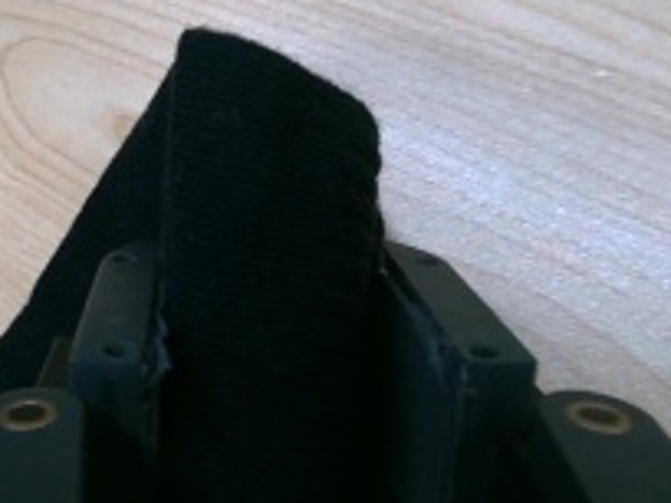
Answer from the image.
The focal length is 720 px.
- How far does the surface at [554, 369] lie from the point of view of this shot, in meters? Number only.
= 0.112
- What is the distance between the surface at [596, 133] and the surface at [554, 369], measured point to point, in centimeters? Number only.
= 3.7
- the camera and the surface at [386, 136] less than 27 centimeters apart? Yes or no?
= yes
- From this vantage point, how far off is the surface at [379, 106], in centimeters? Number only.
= 12.9
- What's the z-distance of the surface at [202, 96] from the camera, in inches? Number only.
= 3.2
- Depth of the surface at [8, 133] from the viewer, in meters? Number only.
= 0.155
